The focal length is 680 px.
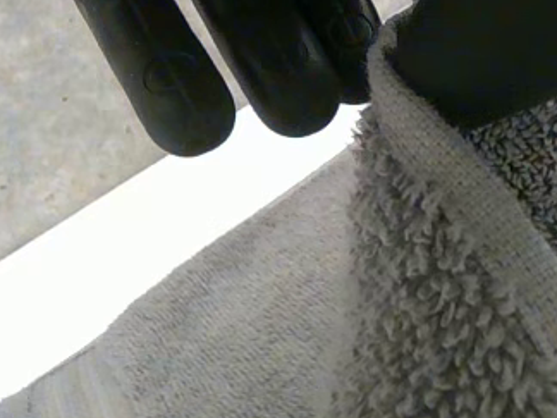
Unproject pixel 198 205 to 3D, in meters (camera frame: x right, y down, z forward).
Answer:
(-0.058, -0.004, 0.522)

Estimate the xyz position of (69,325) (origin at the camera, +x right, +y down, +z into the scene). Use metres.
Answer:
(-0.131, 0.073, 0.459)

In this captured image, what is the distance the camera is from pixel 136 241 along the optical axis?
518 mm

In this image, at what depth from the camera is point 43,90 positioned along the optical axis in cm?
58.2

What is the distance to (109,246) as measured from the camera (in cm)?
52.9

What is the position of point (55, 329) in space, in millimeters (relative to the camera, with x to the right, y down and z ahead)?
(-140, 76, 463)

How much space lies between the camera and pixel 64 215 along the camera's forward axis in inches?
23.93

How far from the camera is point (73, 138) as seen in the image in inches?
23.57

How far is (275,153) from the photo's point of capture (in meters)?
0.539

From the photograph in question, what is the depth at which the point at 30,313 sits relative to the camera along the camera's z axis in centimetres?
49.6

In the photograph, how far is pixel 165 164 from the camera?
0.617 m

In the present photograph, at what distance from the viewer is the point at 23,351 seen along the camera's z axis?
460 mm
